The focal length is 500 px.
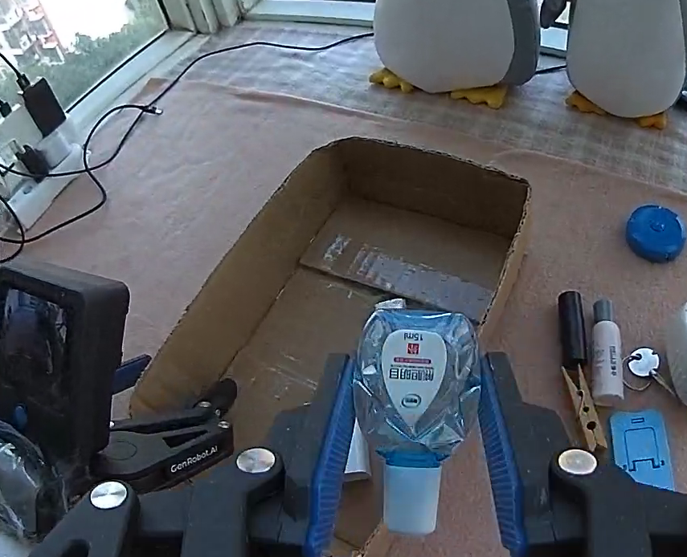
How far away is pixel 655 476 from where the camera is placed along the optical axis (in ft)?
0.76

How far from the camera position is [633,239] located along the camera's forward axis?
320 mm

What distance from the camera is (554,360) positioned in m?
0.30

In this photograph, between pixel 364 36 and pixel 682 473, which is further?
pixel 364 36

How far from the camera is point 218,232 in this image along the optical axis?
0.43m

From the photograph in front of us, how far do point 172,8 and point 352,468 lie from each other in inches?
28.28

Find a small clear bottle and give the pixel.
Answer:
[415, 381]

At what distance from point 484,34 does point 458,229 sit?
0.658 ft

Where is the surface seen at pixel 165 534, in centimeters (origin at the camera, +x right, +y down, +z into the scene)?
(-3.1, 4.3, 7.2)

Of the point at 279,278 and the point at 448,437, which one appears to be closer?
the point at 448,437

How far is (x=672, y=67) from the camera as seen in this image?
0.34 metres

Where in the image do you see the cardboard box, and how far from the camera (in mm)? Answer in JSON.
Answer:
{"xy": [514, 245], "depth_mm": 275}

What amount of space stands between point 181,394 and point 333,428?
0.818 ft

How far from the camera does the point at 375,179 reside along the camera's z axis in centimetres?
38.9

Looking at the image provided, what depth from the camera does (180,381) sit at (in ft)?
1.02

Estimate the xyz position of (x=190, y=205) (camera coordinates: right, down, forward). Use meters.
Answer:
(-0.150, -0.068, 0.463)

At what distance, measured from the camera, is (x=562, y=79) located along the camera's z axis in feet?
1.52

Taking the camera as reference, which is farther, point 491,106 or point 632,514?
point 491,106

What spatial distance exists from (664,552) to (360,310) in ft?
0.96
